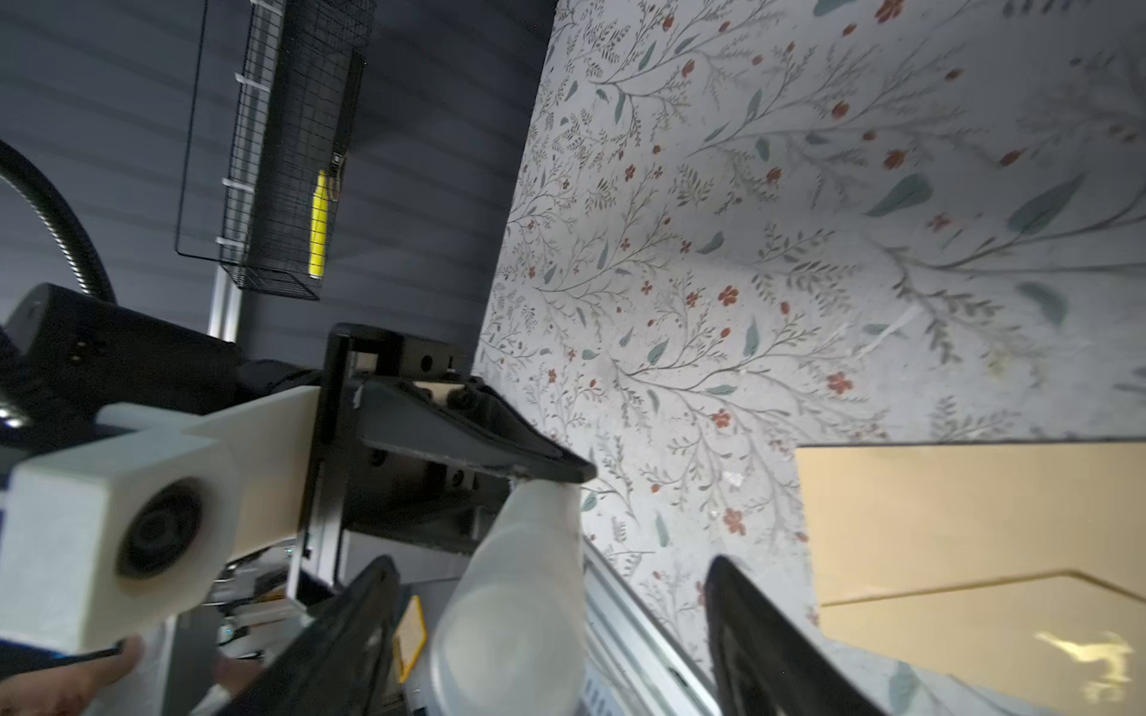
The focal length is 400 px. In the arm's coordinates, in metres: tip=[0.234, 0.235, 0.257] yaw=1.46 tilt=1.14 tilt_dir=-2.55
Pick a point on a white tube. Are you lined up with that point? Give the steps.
White tube: pixel (507, 650)
Where the gripper would land if it went straight down: (892, 517)
Offset right in the image ≈ 0.018 m (as if seen from straight overhead; perspective puts the point's pixel left of the landing spot)
Offset up in the image ≈ -0.004 m
Image right, in the arm's axes = (cos(yaw), sin(yaw)) = (cos(1.46), sin(1.46)) = (0.111, 0.994)
Image up, in the arm's axes = (-sin(yaw), cos(yaw)) = (-0.994, 0.111)
Move = offset right * image right + offset up * image up = 0.018 * (0.111, 0.994) + (-0.004) * (-0.994, 0.111) = (0.006, 0.017) m
Target = tip + move = (0.234, 0.235) + (0.006, 0.017) = (0.240, 0.252) m
Distance to move = sqrt(0.006^2 + 0.017^2) = 0.018 m
Lined up (within 0.02 m)? 0.018 < 0.02, so yes
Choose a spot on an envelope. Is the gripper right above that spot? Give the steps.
Envelope: pixel (980, 560)
Where the gripper would land if it went straight down: (892, 517)
Offset right in the image ≈ 0.032 m
Offset up in the image ≈ -0.017 m
Image right, in the arm's axes = (cos(yaw), sin(yaw)) = (cos(1.46), sin(1.46)) = (0.111, 0.994)
Image up, in the arm's axes = (-sin(yaw), cos(yaw)) = (-0.994, 0.111)
Move = offset right * image right + offset up * image up = 0.032 * (0.111, 0.994) + (-0.017) * (-0.994, 0.111) = (0.020, 0.030) m
Target = tip + move = (0.234, 0.235) + (0.020, 0.030) = (0.254, 0.265) m
Distance to move = sqrt(0.020^2 + 0.030^2) = 0.036 m
Lined up (within 0.02 m)? 0.036 >= 0.02, so no
